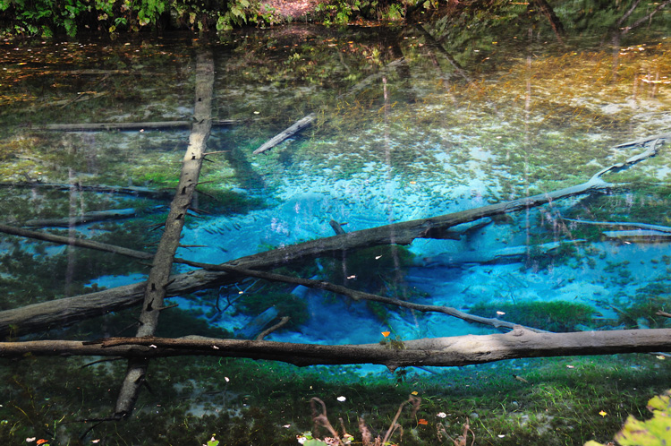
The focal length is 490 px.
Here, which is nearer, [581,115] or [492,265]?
[492,265]

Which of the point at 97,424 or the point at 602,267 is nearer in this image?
the point at 97,424

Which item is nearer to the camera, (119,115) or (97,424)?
(97,424)

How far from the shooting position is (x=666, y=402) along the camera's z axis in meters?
1.19

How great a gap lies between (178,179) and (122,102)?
3013mm

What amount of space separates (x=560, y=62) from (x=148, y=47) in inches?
323

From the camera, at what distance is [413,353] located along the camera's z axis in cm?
278

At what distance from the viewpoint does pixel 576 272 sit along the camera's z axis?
3893 millimetres

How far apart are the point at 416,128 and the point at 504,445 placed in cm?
441

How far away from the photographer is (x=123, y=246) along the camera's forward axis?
4.34 m

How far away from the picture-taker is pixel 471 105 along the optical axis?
6.79m

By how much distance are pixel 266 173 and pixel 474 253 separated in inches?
97.3

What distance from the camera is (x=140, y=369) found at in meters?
2.93

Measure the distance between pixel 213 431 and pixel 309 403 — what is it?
55cm

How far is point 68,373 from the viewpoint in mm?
3064

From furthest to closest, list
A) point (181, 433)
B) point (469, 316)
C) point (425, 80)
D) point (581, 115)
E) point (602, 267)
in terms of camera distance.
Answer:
point (425, 80)
point (581, 115)
point (602, 267)
point (469, 316)
point (181, 433)

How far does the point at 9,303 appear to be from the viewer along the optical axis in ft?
12.0

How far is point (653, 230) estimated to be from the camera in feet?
13.9

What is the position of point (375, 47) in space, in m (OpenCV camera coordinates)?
(0.81, -3.55, 9.95)

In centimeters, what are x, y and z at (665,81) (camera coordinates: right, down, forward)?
(477, -205, 709)

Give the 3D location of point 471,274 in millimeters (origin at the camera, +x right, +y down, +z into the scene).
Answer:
(1103, 419, 3990)

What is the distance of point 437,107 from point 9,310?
5454mm

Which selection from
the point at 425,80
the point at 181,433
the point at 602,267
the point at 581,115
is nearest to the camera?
the point at 181,433
